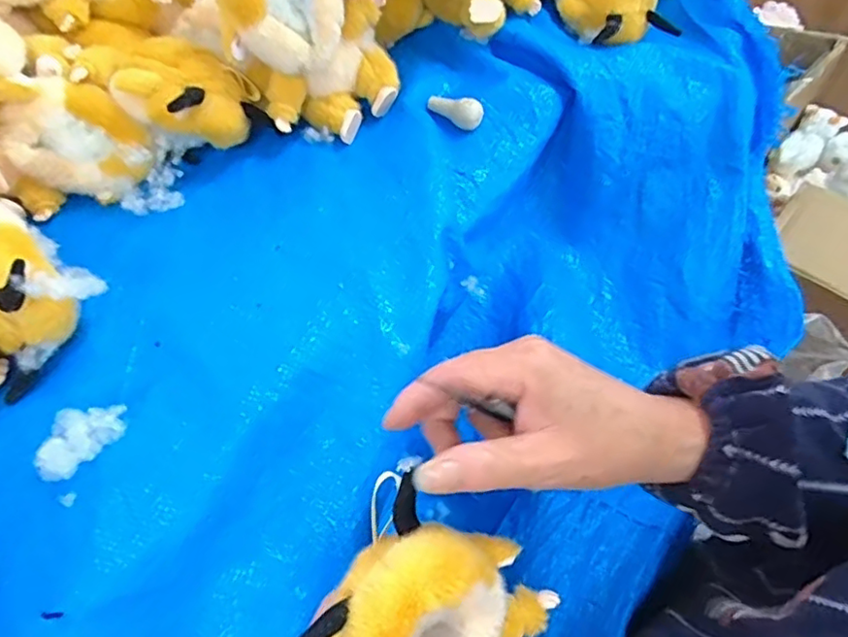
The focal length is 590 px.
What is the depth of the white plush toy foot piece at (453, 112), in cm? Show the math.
Endpoints: (429, 97), (480, 123)
Physical span ≈ 4.6 cm
Apparent span = sqrt((480 - 429)^2 + (123 - 97)^2) = 57 px
Distance = focal length * physical span / apparent span = 590 * 4.6 / 57 = 47.6 cm
